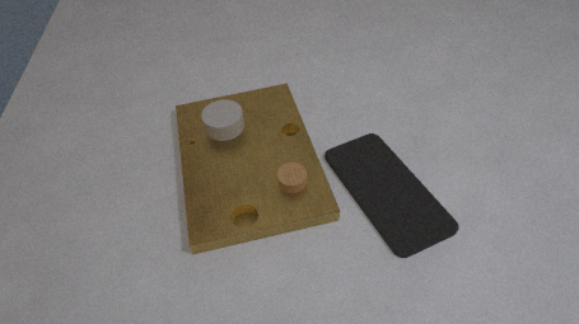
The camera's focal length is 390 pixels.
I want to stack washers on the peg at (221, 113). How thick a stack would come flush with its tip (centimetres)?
2.2 cm
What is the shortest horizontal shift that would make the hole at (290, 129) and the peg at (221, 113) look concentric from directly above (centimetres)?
8.0 cm
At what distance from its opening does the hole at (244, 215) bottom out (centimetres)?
1.5 cm
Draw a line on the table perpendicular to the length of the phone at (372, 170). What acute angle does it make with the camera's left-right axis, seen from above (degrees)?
24 deg
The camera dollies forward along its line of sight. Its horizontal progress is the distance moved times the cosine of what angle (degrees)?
50 deg
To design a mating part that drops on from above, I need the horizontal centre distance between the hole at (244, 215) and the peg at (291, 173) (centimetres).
6.4 cm
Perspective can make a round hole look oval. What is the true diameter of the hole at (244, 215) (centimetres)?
2.8 cm
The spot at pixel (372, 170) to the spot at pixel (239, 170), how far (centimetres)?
14.4 cm
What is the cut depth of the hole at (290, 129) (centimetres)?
1.6 cm
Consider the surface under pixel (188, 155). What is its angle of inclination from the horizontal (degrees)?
0 deg
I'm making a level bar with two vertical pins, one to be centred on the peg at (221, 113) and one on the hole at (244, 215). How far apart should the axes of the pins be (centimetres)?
13.2 cm
